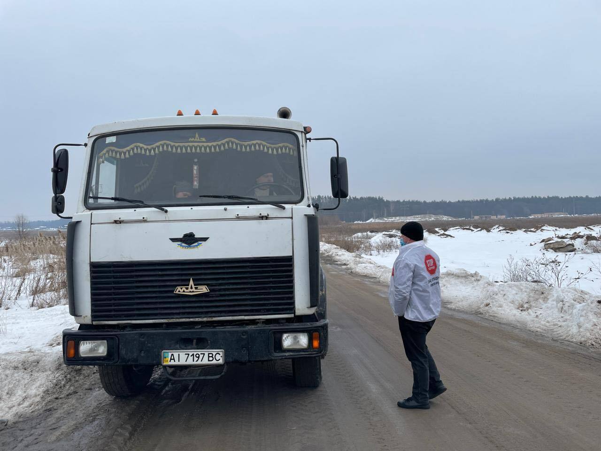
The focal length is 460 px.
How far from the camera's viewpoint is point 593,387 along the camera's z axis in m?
4.84

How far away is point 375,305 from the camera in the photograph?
33.8 ft

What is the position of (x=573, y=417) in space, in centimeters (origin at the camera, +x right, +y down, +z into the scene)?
(238, 168, 405)

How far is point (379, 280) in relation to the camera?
15.3 meters

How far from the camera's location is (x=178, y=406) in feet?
14.9

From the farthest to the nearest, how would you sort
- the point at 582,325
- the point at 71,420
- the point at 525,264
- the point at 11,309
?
1. the point at 525,264
2. the point at 11,309
3. the point at 582,325
4. the point at 71,420

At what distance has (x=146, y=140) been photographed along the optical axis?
467cm

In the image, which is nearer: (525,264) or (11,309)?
(11,309)

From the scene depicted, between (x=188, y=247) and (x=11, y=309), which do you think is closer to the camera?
(x=188, y=247)

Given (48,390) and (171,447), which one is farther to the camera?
(48,390)

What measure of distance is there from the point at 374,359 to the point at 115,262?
3.54 meters

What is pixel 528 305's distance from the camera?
29.8 ft

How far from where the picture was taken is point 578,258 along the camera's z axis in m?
19.3

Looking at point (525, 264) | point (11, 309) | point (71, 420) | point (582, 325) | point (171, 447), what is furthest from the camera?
point (525, 264)

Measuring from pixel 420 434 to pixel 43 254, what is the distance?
1350 centimetres

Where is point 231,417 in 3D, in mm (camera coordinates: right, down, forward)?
(-626, 1751, 4227)

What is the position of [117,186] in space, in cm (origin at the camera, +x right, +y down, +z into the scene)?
(-181, -38, 459)

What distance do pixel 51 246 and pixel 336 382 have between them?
42.5ft

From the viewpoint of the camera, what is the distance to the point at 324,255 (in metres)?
26.2

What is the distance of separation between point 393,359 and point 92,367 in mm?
3835

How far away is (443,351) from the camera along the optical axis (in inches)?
251

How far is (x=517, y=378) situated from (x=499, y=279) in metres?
9.42

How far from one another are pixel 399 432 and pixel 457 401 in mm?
987
